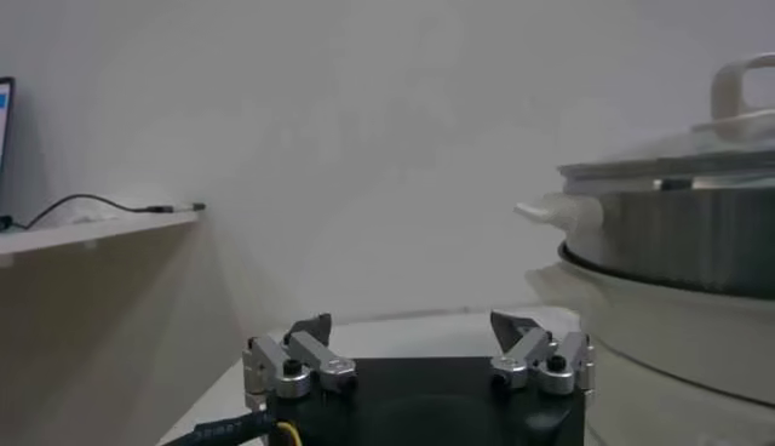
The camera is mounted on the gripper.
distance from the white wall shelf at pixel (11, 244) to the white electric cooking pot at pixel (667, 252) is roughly 521 millimeters
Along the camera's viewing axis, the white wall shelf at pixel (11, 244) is 359 millimeters out.
